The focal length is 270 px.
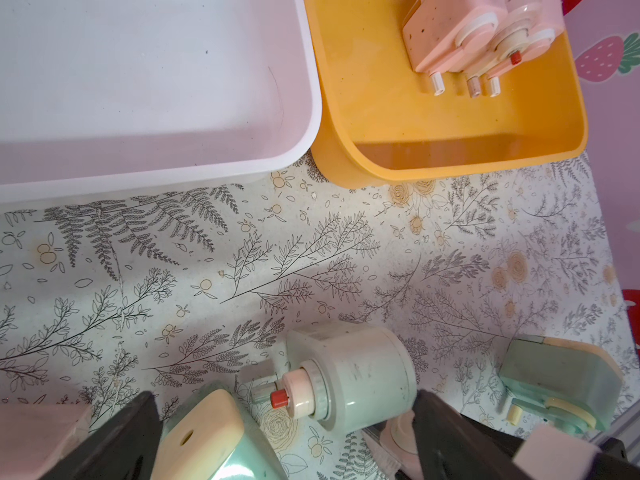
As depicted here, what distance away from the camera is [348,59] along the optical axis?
0.960ft

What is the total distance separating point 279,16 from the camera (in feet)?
0.693

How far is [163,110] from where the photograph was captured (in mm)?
206

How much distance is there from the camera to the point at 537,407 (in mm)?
300

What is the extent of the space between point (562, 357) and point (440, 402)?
0.300 m

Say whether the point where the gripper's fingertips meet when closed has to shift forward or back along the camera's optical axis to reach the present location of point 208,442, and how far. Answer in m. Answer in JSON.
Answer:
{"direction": "forward", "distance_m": 0.034}

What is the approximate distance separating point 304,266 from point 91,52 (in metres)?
0.228

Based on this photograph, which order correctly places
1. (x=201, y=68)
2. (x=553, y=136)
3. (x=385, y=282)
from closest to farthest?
(x=201, y=68)
(x=385, y=282)
(x=553, y=136)

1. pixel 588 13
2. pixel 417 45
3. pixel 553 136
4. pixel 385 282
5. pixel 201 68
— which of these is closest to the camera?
pixel 201 68

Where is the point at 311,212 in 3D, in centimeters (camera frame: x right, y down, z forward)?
(-1.0, -2.4, 25.3)

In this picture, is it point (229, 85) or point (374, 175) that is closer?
point (374, 175)

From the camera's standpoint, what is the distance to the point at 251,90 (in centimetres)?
24.1

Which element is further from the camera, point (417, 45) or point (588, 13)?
point (588, 13)

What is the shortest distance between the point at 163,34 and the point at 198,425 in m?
0.274

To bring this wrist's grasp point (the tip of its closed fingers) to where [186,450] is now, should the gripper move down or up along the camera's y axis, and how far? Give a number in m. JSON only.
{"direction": "down", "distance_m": 0.049}

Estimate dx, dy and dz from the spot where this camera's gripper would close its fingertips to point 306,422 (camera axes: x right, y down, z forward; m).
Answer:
(-0.002, 0.093, 0.132)

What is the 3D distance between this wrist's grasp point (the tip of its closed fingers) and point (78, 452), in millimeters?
60

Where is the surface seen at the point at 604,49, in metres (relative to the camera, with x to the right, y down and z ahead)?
(0.476, -0.303, 0.519)

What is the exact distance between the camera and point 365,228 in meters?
0.277

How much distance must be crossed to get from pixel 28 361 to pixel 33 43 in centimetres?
20.8

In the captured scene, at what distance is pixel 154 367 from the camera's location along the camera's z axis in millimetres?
182

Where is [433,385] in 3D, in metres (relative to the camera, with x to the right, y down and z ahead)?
(0.115, 0.140, 0.287)

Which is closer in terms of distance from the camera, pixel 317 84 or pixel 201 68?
pixel 317 84

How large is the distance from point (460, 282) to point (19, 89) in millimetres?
422

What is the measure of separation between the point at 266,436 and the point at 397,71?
37.0 cm

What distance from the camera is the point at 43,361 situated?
15.5 centimetres

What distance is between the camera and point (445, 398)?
0.958 feet
